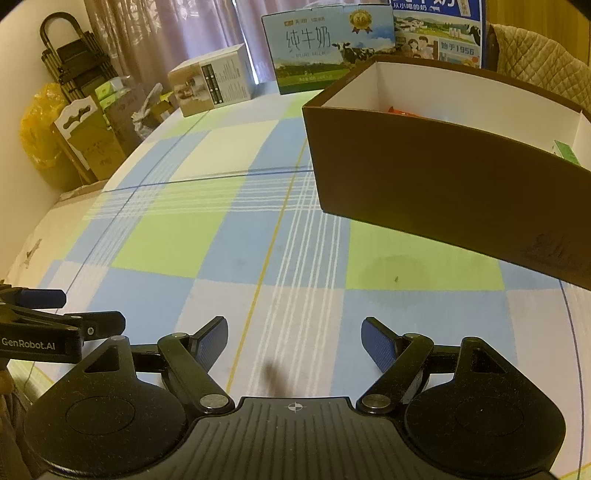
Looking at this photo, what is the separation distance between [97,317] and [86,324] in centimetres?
1.4

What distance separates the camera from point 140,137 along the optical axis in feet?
3.62

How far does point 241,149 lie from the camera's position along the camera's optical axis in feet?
1.38

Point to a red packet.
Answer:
(400, 112)

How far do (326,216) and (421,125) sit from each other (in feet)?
0.47

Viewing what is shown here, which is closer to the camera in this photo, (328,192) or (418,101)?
(328,192)

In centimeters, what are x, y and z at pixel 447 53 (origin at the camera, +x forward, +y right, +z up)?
(40.4, 32.8, 43.4)

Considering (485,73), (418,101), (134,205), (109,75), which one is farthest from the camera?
(109,75)

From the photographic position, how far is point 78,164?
1.06 m

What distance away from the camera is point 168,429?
4.5 centimetres

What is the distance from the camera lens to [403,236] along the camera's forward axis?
0.25 metres

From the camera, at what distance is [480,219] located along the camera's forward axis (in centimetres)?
19.1

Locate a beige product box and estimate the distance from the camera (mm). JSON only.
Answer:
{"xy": [212, 85], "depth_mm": 535}

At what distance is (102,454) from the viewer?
3.2cm

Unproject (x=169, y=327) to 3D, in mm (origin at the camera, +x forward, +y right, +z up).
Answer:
(232, -116, -66)

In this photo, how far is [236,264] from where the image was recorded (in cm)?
26.6

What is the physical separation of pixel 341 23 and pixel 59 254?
0.70 meters

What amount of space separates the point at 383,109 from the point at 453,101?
0.12 m

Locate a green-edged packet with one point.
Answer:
(567, 151)

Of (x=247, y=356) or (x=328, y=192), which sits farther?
(x=328, y=192)
